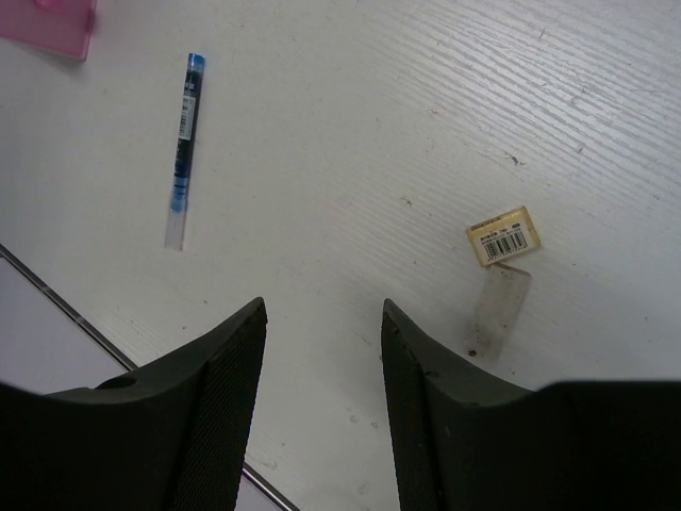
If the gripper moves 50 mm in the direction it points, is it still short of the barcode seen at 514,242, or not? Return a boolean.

true

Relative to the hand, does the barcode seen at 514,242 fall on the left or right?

In this image, the barcode seen at 514,242 sits on the gripper's right.

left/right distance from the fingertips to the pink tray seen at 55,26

The lateral offset of the pink tray seen at 55,26 from the gripper fingertips is 207 mm left.

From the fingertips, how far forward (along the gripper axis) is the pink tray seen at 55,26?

Along the tool axis, the pink tray seen at 55,26 sits beyond the tool tip by 247 mm.

